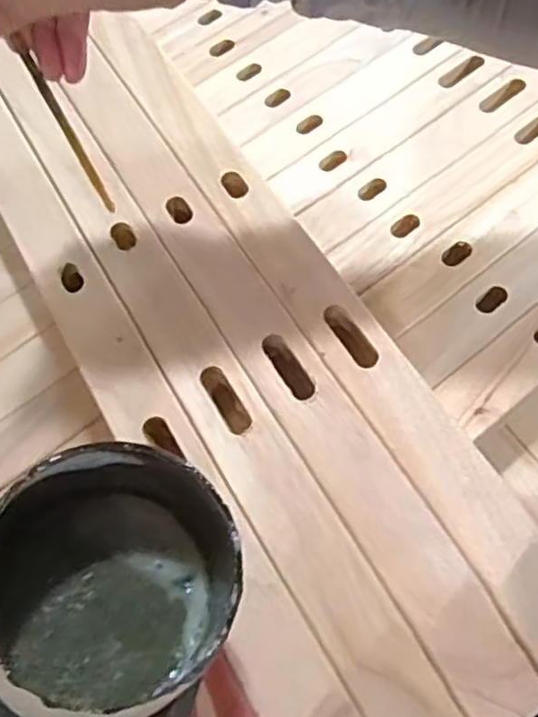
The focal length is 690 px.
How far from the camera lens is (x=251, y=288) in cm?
35.7

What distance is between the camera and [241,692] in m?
0.282

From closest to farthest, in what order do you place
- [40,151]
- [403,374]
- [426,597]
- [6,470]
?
[426,597]
[403,374]
[6,470]
[40,151]

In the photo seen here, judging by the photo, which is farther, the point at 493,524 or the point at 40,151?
the point at 40,151

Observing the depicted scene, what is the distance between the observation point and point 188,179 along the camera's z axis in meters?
0.392

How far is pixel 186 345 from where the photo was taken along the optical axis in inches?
13.61

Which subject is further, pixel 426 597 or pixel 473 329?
pixel 473 329

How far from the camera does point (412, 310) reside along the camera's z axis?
0.385 metres

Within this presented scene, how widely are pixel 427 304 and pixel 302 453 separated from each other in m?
0.125

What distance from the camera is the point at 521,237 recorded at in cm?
39.5

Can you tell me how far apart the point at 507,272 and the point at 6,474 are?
29.1cm

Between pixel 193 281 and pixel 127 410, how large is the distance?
2.95 inches

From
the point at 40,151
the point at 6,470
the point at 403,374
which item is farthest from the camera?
the point at 40,151

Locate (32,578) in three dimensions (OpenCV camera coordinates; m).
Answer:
(-0.083, 0.077, 0.256)

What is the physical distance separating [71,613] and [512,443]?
0.814 feet

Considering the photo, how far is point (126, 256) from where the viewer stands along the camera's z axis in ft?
1.234

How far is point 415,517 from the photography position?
11.77 inches

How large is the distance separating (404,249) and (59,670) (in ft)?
0.898

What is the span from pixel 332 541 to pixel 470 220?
0.211 m

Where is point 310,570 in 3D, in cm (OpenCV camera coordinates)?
(1.8, 8.7, 29.6)

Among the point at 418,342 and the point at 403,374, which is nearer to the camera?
the point at 403,374

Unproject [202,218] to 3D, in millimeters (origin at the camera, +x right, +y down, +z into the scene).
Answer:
(-36, -78, 379)

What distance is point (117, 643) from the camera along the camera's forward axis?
0.254 m
